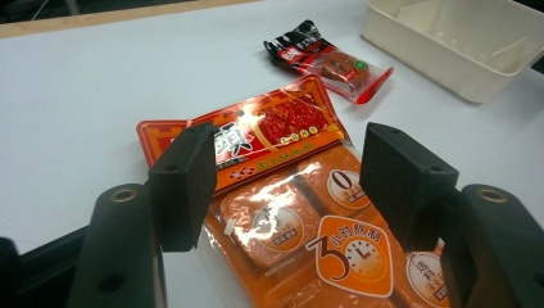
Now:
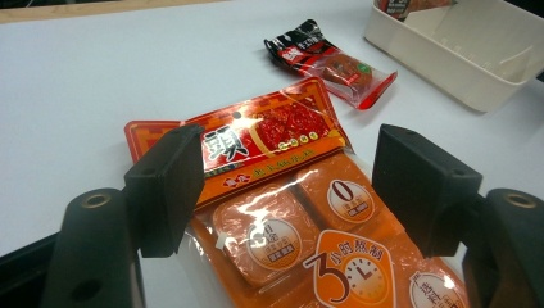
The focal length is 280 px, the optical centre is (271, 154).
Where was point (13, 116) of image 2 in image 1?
[34, 120]
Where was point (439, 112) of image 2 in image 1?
[435, 104]
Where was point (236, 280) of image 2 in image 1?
[244, 262]
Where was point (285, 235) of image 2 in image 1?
[288, 221]
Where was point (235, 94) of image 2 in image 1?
[237, 93]
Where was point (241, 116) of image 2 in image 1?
[244, 113]
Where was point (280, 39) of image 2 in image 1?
[279, 40]
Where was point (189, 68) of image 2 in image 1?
[193, 71]
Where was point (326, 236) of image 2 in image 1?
[327, 221]
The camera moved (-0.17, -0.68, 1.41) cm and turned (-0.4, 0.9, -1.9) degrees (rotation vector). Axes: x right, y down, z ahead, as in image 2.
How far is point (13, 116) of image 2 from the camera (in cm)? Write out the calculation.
Match in image 1: (34, 120)
Lens distortion: small
Corrected for the turn = (34, 120) rotated by (0.4, -0.9, 1.9) degrees = (27, 110)
Shift in x = 27 - 13 = 14 px
Pixels from centre = 27 - 271 = -244 px
Depth = (focal length × move right - pixels from centre × move ahead) / shift = (280 × (-0.17) - (-244) × 1.41) / 14 = (-47.6 - (-344.04)) / 14 = 296.44 / 14 = 21.2 cm
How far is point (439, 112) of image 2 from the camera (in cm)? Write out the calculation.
Match in image 1: (435, 104)
Lens distortion: small
Corrected for the turn = (435, 104) rotated by (0.4, -0.9, 1.9) degrees = (431, 108)
Shift in x = 431 - 439 = -8 px, too small to triangulate
Depth ≈ 34.9 cm
